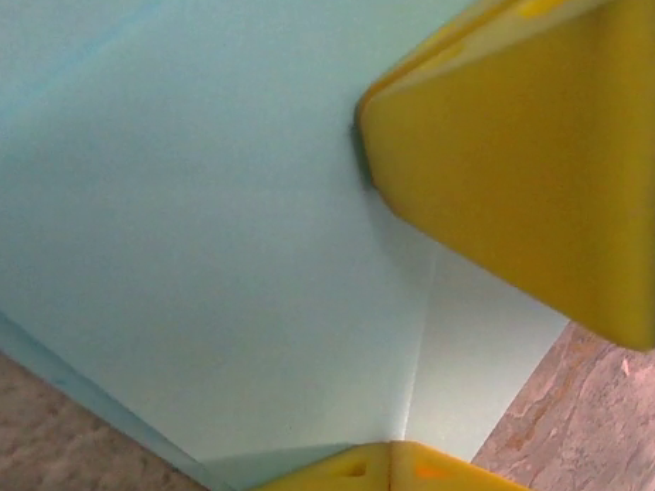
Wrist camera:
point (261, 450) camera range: 7.7 cm.
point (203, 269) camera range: 6.6 cm.
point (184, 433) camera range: 6.9 cm.
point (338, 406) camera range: 8.4 cm.
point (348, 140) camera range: 7.4 cm.
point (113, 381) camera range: 6.3 cm.
